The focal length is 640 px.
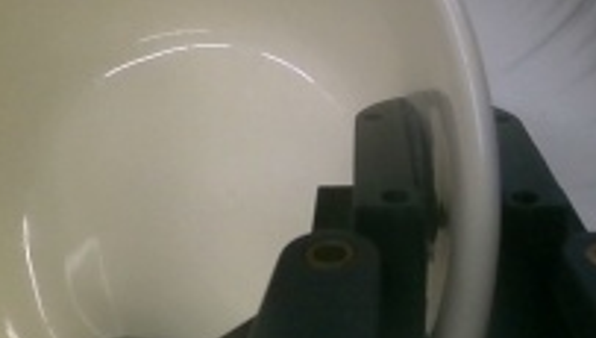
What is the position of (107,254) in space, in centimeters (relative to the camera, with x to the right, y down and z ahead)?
(-4.2, 1.9, 15.2)

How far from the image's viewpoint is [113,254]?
5.97 inches

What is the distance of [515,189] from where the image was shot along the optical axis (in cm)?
7.6

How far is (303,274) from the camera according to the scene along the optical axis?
69mm

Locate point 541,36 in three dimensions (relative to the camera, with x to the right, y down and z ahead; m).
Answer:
(0.047, -0.025, 0.117)

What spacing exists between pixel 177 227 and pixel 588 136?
0.288ft

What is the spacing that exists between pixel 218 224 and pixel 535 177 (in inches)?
3.09

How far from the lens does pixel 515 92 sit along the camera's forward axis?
12.3 cm

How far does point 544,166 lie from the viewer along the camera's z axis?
8.1 cm

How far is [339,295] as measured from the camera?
0.065 meters

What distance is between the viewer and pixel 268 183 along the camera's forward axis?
5.44 inches

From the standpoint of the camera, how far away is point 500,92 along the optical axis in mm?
124

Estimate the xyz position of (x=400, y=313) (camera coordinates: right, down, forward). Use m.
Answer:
(0.012, 0.017, 0.075)

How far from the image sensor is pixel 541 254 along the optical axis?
7.4 centimetres
